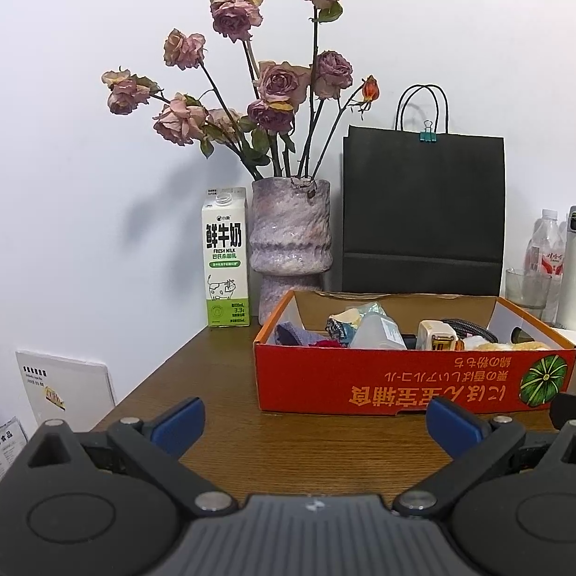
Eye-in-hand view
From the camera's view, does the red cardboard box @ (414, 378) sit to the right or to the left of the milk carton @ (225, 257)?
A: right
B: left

A

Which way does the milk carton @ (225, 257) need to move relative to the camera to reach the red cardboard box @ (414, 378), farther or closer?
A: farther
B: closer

B

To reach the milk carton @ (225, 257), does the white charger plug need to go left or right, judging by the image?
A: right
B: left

B

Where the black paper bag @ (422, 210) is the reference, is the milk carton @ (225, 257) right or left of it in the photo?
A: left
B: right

A

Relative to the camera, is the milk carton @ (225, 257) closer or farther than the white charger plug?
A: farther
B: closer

A

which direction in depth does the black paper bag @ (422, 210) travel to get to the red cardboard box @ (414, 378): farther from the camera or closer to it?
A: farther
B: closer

B

